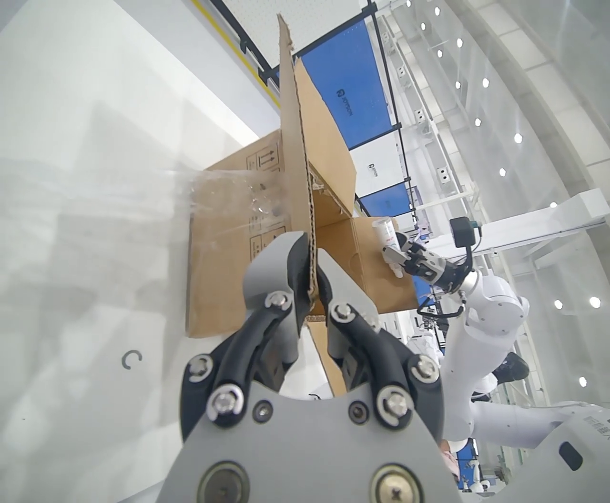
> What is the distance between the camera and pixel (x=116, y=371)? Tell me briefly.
20.7 centimetres or so.
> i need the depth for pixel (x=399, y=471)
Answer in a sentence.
The camera is 4.8 centimetres from pixel (x=399, y=471).
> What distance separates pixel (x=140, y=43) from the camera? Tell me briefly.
Roughly 31.3 centimetres.
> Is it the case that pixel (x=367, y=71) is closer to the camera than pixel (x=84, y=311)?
No
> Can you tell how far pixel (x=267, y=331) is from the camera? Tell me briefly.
Approximately 8.1 centimetres.
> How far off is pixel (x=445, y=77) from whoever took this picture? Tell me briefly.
Maybe 595.7 centimetres.
